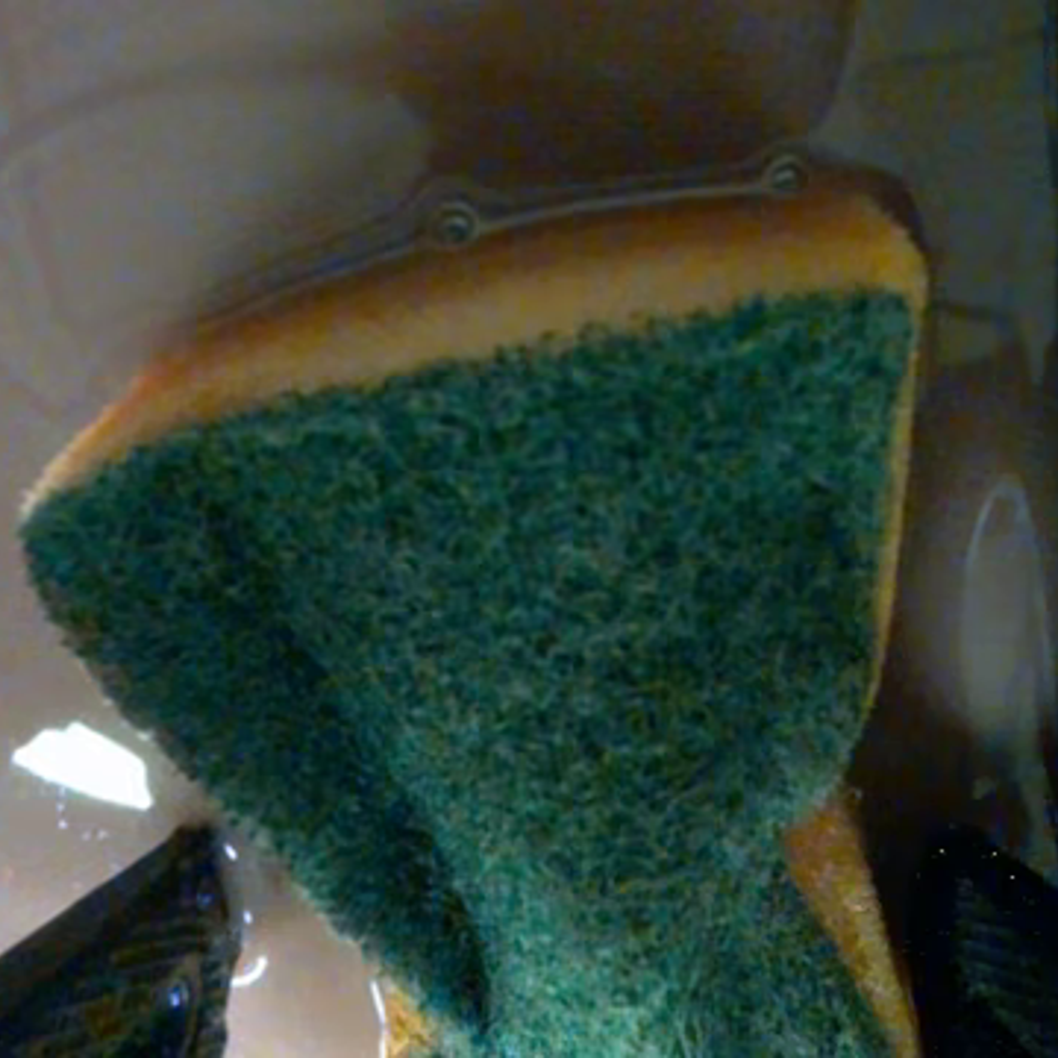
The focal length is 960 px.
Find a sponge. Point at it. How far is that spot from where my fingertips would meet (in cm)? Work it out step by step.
Where the fingertips would meet: pixel (567, 870), depth: about 9.5 cm
Sponge: pixel (465, 530), depth: about 7.5 cm
Ahead = object depth - fingertip depth = 7.5 - 9.5 = -2.0 cm
Right of the fingertips: about -0.8 cm
Down from the fingertips: about -3.4 cm
Total distance = sqrt(ahead^2 + right^2 + down^2) = sqrt((-2.0)^2 + (-0.8)^2 + (-3.4)^2) = 4.0 cm
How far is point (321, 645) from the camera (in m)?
0.081
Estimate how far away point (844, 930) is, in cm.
9.1
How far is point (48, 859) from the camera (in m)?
0.098
